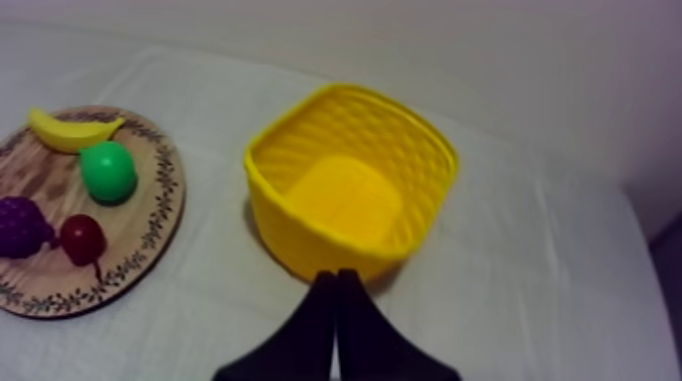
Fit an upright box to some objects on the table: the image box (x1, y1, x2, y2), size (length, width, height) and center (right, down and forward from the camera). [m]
- yellow plastic basket: [245, 84, 458, 282], [0.215, 0.182, 0.108], [0.010, -0.004, 0.423] m

